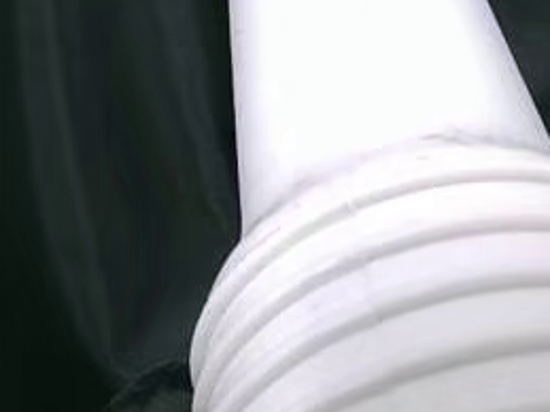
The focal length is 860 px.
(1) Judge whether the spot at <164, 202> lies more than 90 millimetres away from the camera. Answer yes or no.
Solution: Yes.
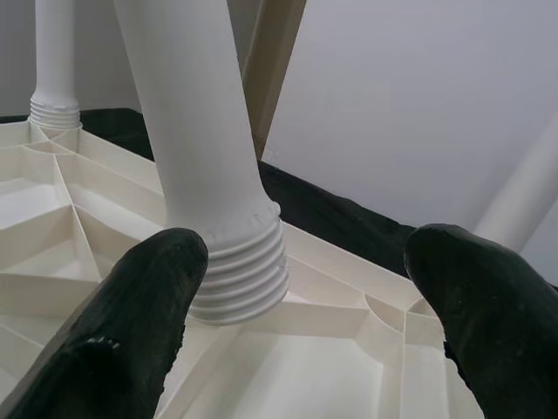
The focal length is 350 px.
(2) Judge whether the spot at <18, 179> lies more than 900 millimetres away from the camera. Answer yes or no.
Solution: No.
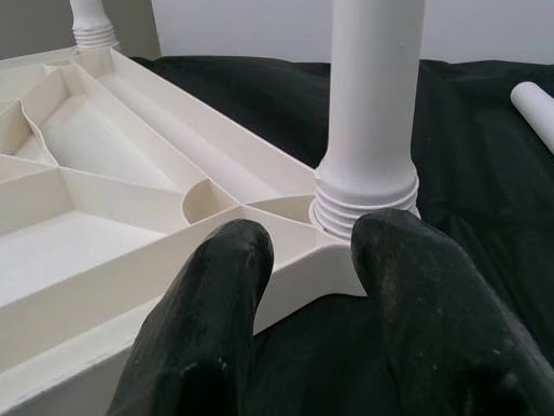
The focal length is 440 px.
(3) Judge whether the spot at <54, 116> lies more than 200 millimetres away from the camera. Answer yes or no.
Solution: Yes.
